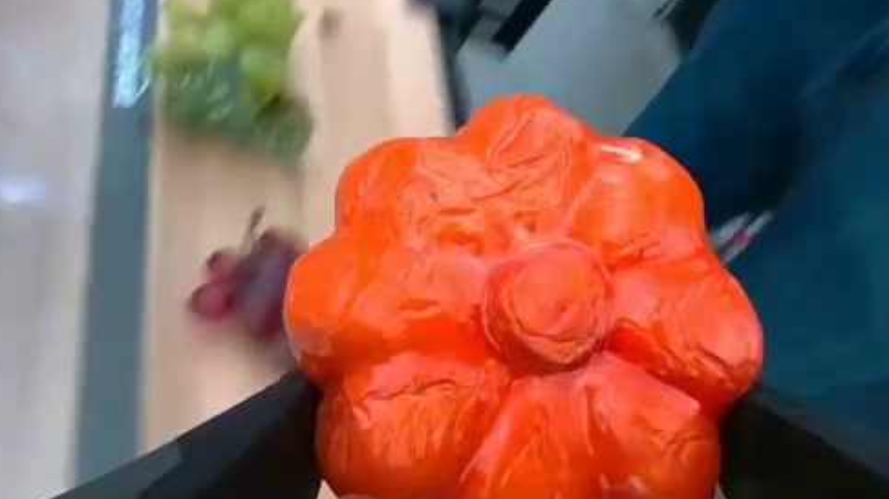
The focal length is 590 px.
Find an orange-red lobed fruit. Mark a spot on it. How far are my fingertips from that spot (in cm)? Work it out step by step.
Where the fingertips would meet: pixel (515, 399), depth ≈ 11.0 cm
Orange-red lobed fruit: pixel (522, 328), depth ≈ 8.1 cm
Ahead = object depth - fingertip depth = 8.1 - 11.0 = -2.9 cm
Right of the fingertips ≈ -0.2 cm
Down from the fingertips ≈ -1.5 cm
Distance = √(ahead² + right² + down²) = √((-2.9)² + (-0.2)² + (-1.5)²) = 3.3 cm
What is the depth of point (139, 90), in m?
0.322
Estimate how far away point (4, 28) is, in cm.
30.0
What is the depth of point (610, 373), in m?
0.086
